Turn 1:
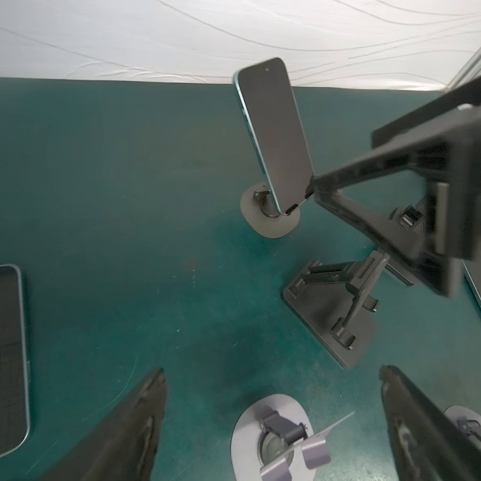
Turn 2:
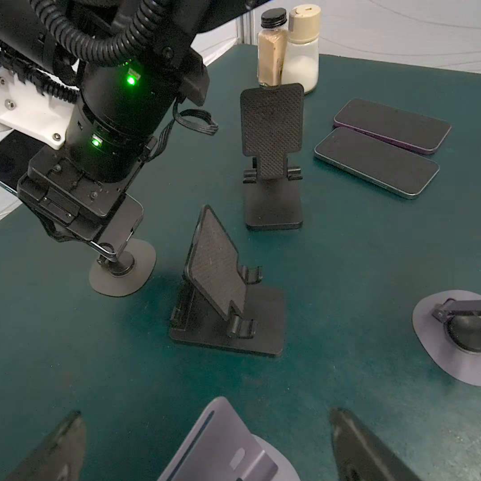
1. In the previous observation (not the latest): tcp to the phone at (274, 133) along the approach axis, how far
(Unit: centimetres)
23.7 centimeters
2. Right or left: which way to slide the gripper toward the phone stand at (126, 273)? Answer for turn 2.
Left
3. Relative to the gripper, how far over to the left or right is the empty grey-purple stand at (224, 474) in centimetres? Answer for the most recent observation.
Right 1.2 centimeters
